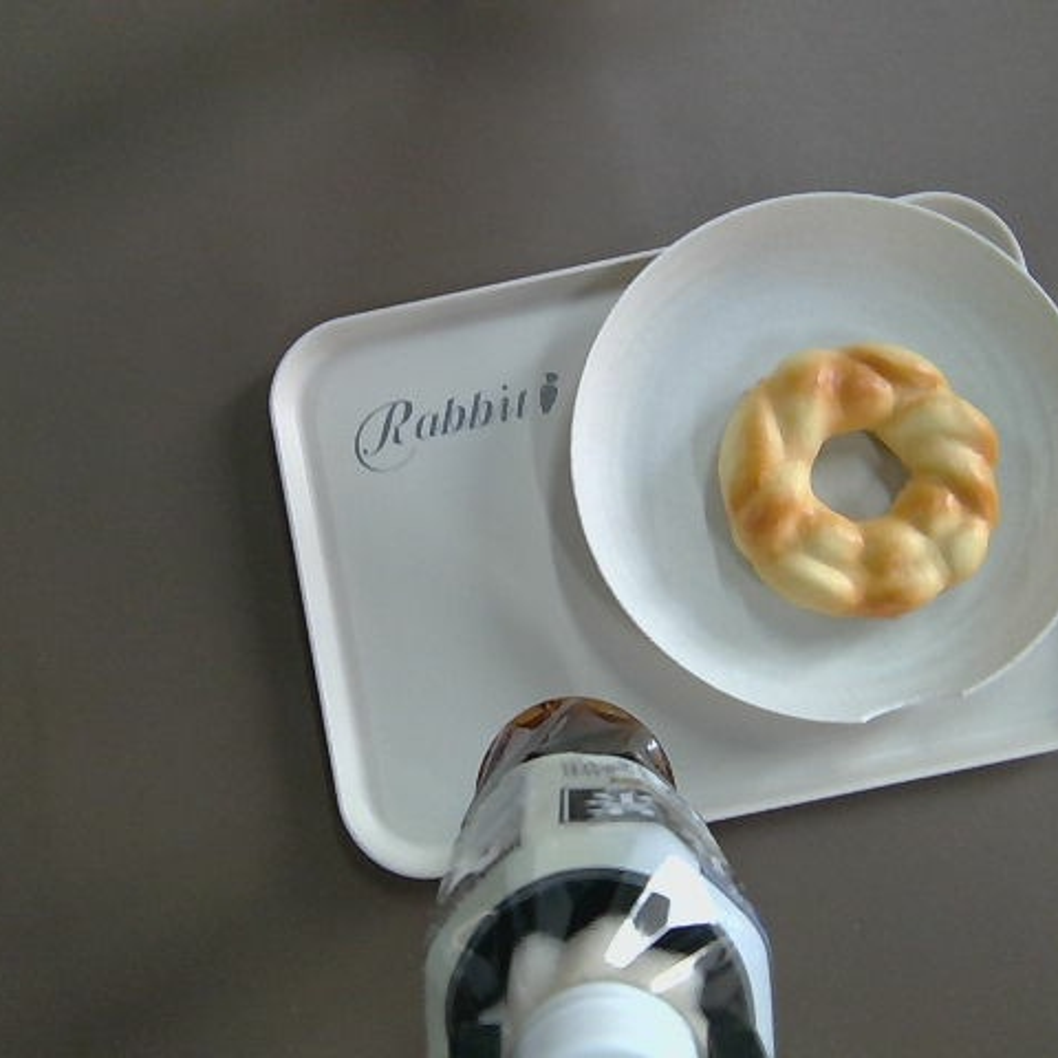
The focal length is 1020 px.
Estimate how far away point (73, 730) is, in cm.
41.2
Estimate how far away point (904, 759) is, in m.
0.393
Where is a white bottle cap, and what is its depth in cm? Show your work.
Pixel: (605, 1019)
Edges: (527, 1019), (684, 1019)
Size in pixels = 684 - 527 = 157 px
True size ~ 2.5 cm
Distance = focal length * true size / size in pixels = 1020 * 2.5 / 157 = 16.2 cm
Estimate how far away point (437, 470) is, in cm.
41.6
